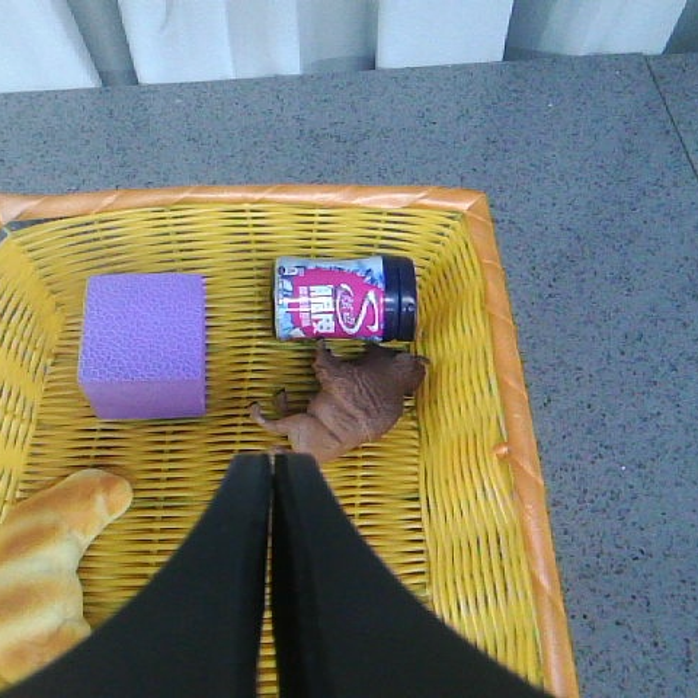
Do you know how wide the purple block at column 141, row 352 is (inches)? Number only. 2.4
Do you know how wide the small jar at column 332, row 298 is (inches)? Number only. 1.7
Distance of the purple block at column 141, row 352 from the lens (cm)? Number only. 35.5
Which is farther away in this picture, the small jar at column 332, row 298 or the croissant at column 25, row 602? small jar
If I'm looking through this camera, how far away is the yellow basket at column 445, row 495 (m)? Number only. 0.357
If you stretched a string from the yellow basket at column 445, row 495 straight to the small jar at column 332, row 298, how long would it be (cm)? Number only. 11.7
